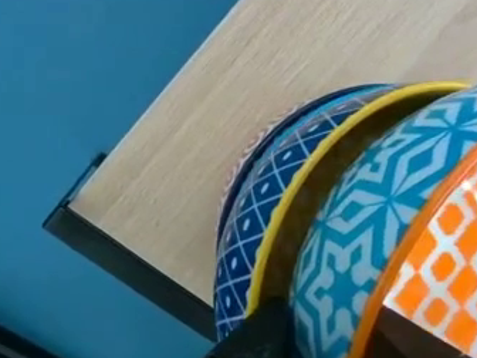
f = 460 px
In order to align with the patterned bowls at 459,249, should the arm translate left or right? Answer in JSON.
Answer: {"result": "right"}
Along the gripper's pointing direction, how far is the fingertip plane from the patterned bowls at 459,249, in m? No need to be exact. Answer in JSON.
Answer: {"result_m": 0.04}
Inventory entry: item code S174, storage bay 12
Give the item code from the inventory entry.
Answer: S174
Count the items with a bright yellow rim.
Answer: One
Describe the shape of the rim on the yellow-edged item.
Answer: Its rim is curved, like part of a circle.
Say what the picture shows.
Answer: Colorful patterned bowls sit nested together on a light wood-grain shelf with a black metal edge, against a blue background.
